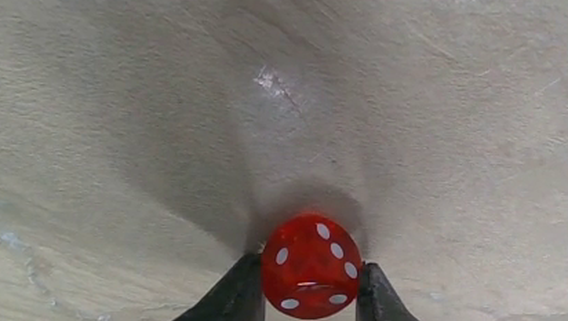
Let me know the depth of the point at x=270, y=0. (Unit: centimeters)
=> From the lens, the point at x=270, y=0 is about 9.5 cm away.
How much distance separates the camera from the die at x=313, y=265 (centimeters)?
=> Looking through the camera, the die at x=313, y=265 is about 12.9 cm away.
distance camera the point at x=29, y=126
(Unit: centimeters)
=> In camera coordinates, the point at x=29, y=126 has a depth of 11.2 cm.
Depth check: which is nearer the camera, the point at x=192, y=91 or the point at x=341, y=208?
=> From the camera's viewpoint, the closer of the point at x=192, y=91 and the point at x=341, y=208 is the point at x=192, y=91.
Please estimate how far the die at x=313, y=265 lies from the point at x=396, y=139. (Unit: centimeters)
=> The distance of the die at x=313, y=265 from the point at x=396, y=139 is about 3.3 cm.
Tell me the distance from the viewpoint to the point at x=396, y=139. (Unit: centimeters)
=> In camera coordinates, the point at x=396, y=139 has a depth of 12.0 cm.
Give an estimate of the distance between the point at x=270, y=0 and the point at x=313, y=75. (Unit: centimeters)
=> Measured in 3D, the distance from the point at x=270, y=0 to the point at x=313, y=75 is 1.7 cm.
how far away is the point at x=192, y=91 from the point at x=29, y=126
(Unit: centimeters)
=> The distance of the point at x=29, y=126 from the point at x=192, y=91 is about 3.0 cm.
